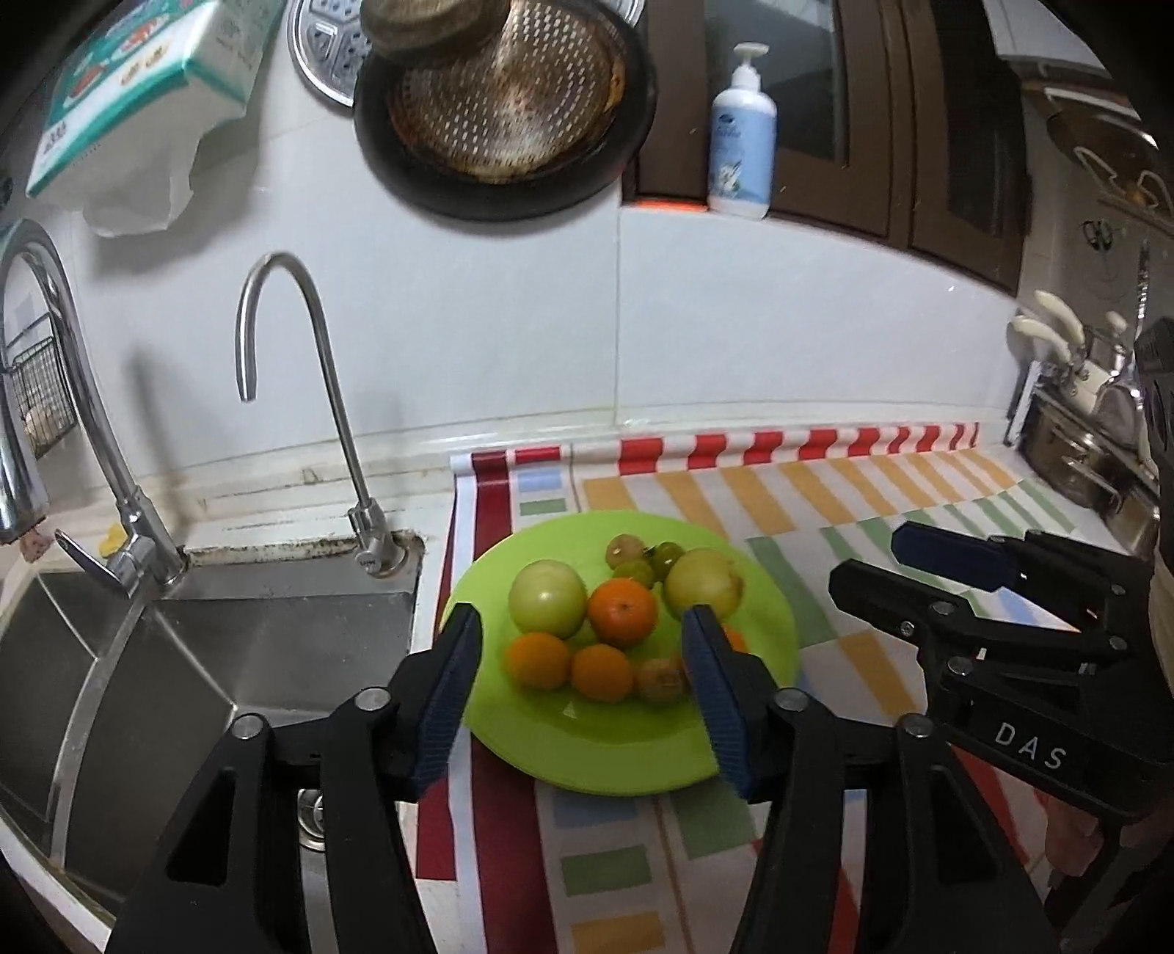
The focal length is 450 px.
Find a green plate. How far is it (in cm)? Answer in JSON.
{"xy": [569, 740], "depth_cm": 20.5}
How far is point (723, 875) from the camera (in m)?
0.149
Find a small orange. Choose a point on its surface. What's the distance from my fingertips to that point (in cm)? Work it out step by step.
Where the fingertips would meet: pixel (581, 616), depth ≈ 13.1 cm
Small orange: pixel (621, 610), depth ≈ 24.8 cm
Forward = object depth - fingertip depth = 24.8 - 13.1 = 11.7 cm
Right of the fingertips ≈ 2.2 cm
Down from the fingertips ≈ 2.8 cm
Total distance = sqrt(forward^2 + right^2 + down^2) = sqrt(11.7^2 + 2.2^2 + 2.8^2) = 12.2 cm
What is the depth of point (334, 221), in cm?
26.9
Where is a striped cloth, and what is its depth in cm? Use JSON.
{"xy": [540, 869], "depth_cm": 15.6}
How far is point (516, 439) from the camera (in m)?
0.405
